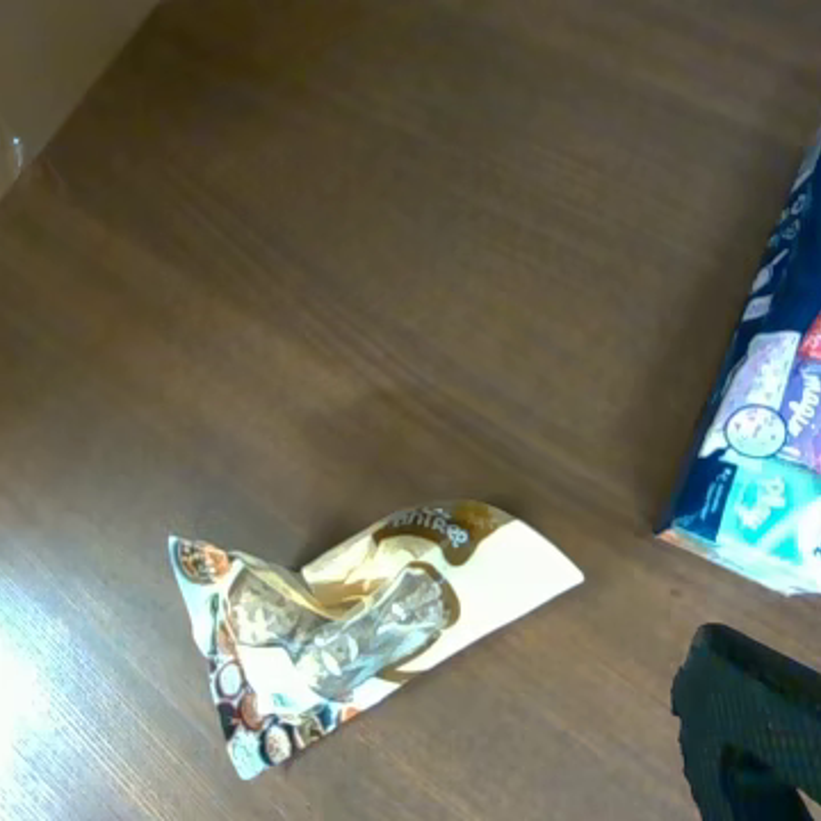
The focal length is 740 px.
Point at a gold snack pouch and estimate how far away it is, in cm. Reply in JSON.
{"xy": [318, 637], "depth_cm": 39.0}
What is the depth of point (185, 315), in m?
0.517
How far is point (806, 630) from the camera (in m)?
0.382
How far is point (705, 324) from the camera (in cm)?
43.8
